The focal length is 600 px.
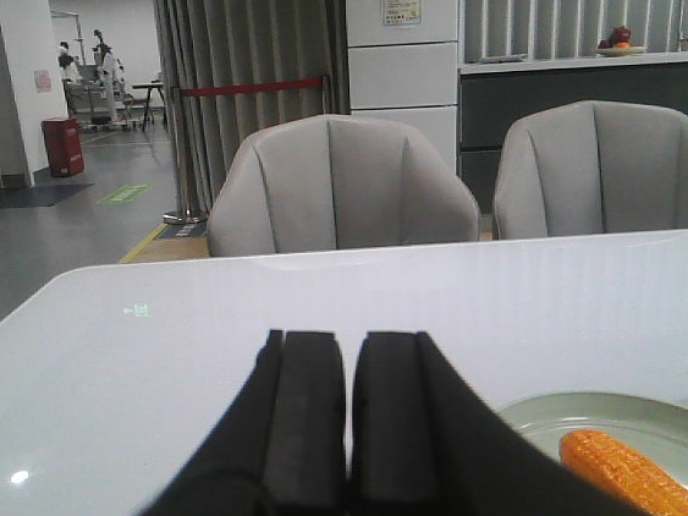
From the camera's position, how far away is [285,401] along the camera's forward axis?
0.091 meters

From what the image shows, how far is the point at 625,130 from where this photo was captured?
115.9 centimetres

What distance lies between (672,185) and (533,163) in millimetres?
262

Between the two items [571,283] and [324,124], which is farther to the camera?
[324,124]

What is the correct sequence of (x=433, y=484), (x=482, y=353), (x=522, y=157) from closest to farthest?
(x=433, y=484) → (x=482, y=353) → (x=522, y=157)

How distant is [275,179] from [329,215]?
0.128m

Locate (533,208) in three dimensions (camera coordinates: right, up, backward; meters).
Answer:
(0.359, 0.094, -1.130)

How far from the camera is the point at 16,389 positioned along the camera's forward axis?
1.823 ft

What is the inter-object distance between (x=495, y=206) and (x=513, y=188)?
0.053 m

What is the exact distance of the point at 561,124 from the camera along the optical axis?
117.2 cm

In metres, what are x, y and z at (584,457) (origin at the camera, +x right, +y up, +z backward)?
(0.142, -0.118, -0.361)

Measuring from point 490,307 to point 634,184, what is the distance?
2.164 ft

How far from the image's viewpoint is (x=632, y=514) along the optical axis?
0.214ft

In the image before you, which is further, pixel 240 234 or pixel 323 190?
pixel 323 190

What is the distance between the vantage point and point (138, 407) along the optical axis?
516 mm

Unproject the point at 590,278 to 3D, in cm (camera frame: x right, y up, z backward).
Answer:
(30.0, -2.4, -73.1)

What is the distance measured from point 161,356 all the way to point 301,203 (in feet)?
1.896

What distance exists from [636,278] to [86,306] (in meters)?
0.659

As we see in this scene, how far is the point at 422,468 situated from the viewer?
0.081 meters

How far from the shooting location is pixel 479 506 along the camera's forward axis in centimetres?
6.6

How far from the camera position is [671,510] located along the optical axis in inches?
12.30

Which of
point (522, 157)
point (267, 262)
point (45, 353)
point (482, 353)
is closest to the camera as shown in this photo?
point (482, 353)

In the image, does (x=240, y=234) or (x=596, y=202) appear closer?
(x=240, y=234)
